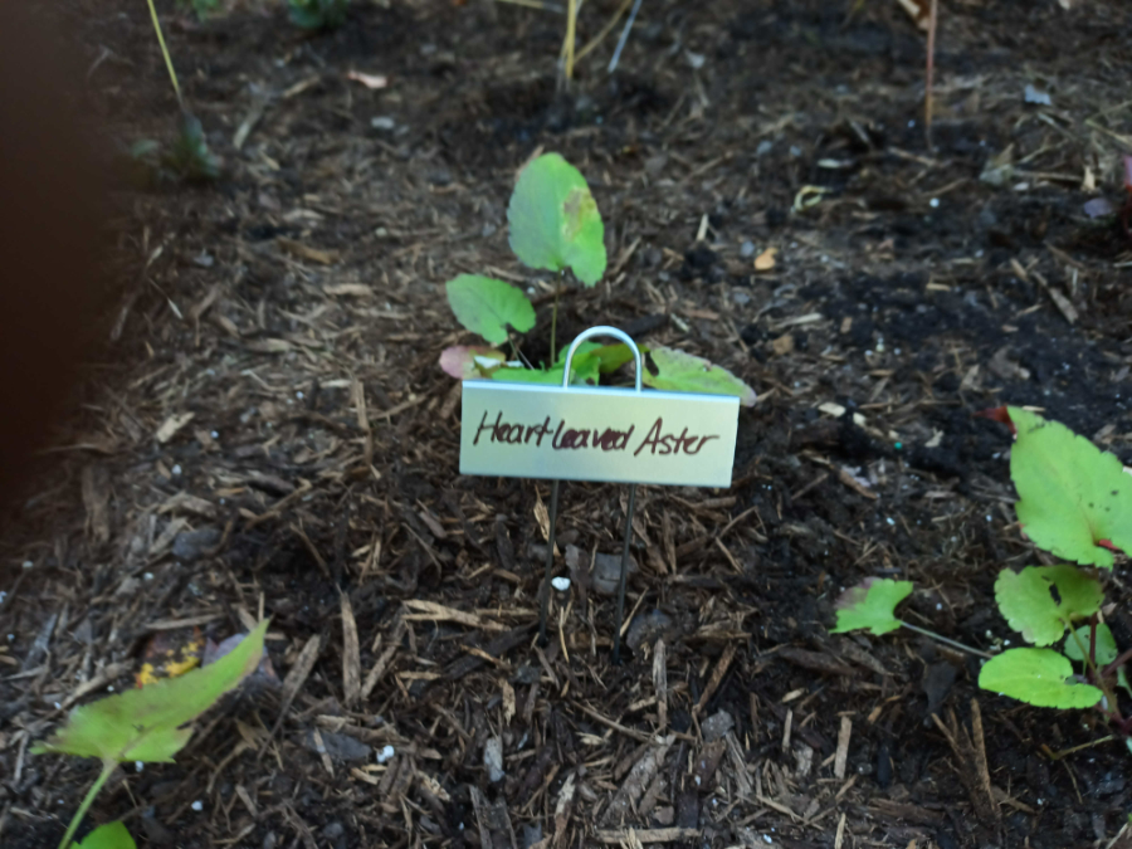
The real-world distance between the plant marker located at (596, 442) and the metal stake located at (554, 498) is approximately 4.2 cm.
In reality, the plant marker is 8.2 cm wide.
The distance from the camera to the green leaf located at (155, 711) comes out to 29.4 cm.
